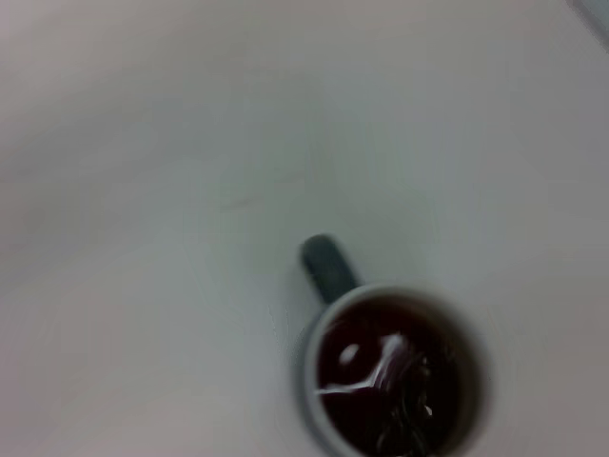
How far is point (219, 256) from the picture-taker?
336 mm

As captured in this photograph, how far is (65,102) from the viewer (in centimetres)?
36.3

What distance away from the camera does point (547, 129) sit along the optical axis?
0.365 metres

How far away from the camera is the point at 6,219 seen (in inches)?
13.39

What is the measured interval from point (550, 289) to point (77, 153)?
0.292 meters

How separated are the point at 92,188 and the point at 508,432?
27.3 centimetres

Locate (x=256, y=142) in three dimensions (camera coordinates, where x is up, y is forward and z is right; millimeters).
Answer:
(54, 358, -34)

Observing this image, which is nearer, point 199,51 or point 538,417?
point 538,417

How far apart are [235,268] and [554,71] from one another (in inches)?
9.51

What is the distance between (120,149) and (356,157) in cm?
14.5

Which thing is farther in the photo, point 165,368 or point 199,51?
point 199,51

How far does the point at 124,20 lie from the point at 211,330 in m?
0.214

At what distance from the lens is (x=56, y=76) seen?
369 millimetres

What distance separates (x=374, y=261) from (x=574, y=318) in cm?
11.7

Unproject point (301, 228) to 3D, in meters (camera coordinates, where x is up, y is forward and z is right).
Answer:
(0.001, 0.342, -0.006)

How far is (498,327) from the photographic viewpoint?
12.88 inches

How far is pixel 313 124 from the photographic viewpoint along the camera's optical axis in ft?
1.191

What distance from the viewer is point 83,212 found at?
0.342m

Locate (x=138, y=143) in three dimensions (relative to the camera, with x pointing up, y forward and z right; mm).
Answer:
(53, 356, -106)

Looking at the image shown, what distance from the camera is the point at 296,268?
33.5 centimetres
